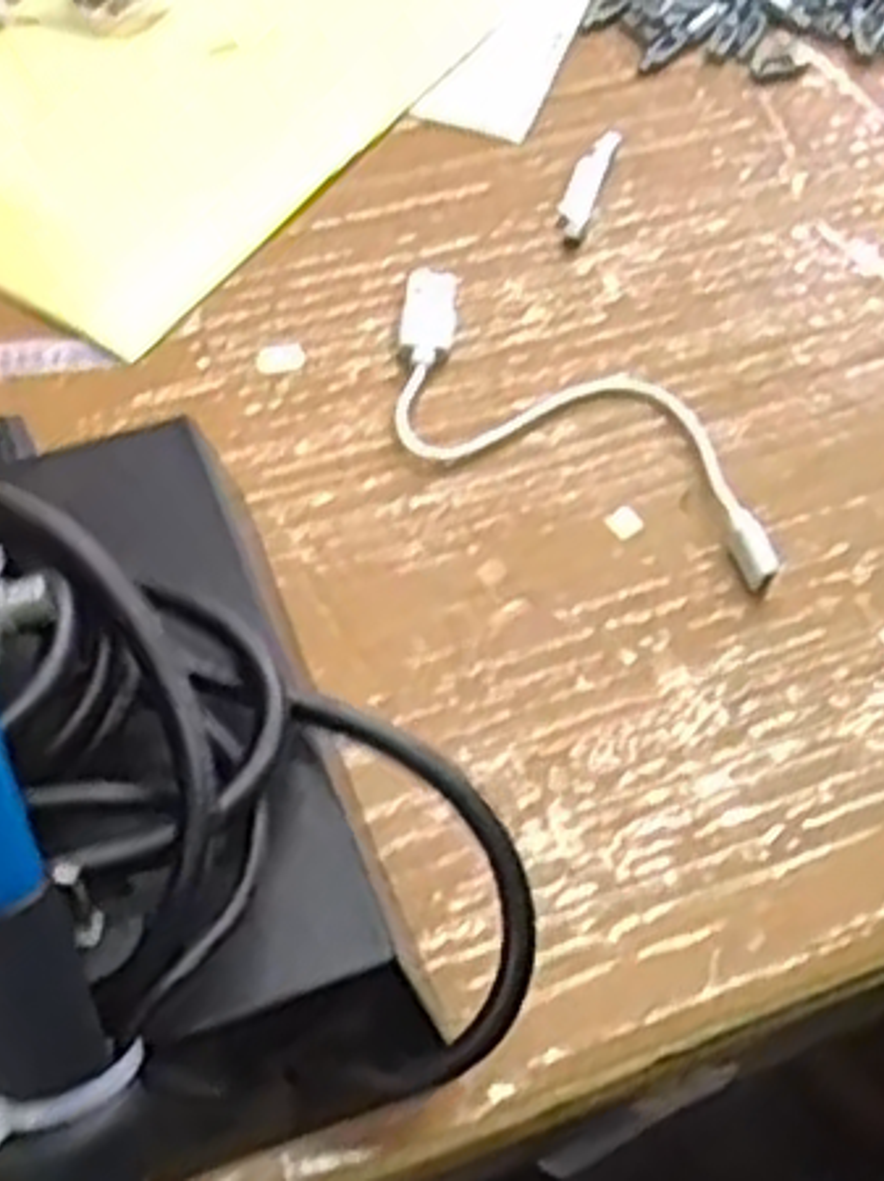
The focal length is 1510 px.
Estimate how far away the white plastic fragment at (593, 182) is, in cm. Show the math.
Endpoints: (610, 130), (565, 246)
Physical size ≈ 3.5 cm
Size in the image = sqrt((610 - 565)^2 + (246 - 130)^2) = 124 px
Distance from the camera = focal length * physical size / size in the image = 1510 * 3.5 / 124 = 42.6 cm
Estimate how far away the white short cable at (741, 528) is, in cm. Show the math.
Endpoints: (398, 349), (778, 555)
Physical size ≈ 10.7 cm
Size in the image = sqrt((778 - 398)^2 + (555 - 349)^2) = 432 px
Distance from the camera = focal length * physical size / size in the image = 1510 * 10.7 / 432 = 37.4 cm
